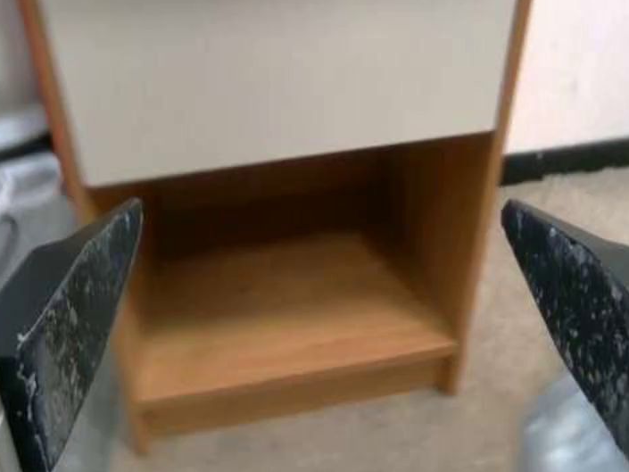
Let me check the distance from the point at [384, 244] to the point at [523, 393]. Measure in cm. around 22.7 cm
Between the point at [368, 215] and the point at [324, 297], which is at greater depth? the point at [368, 215]
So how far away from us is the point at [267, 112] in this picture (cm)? around 35.0 cm
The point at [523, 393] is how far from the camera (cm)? around 58.4 cm
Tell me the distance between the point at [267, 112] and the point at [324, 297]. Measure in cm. around 27.2 cm
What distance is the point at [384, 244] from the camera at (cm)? around 65.5 cm
